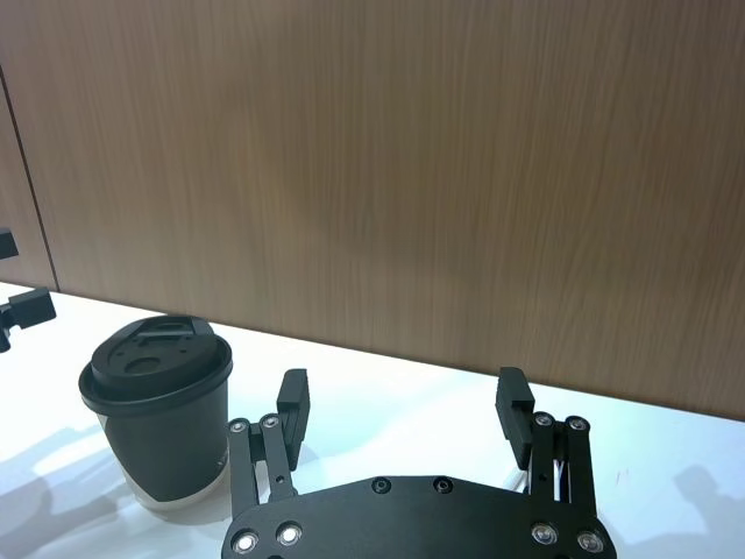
Query: How about the cup, does it exceed 5 cm across?
Result: yes
Query: How long does the cup measure from end to end?
Result: about 12.1 cm
